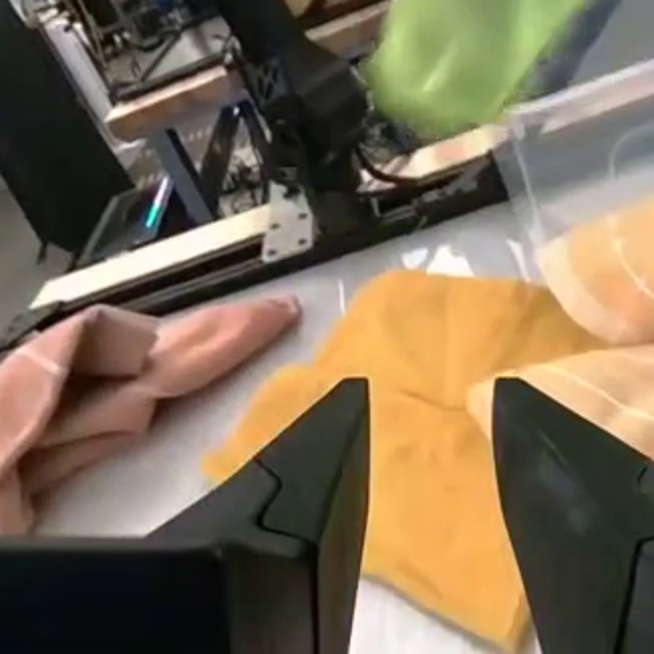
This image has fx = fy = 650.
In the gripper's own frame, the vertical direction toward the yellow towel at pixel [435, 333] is down.
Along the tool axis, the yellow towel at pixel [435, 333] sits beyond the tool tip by 32 centimeters.
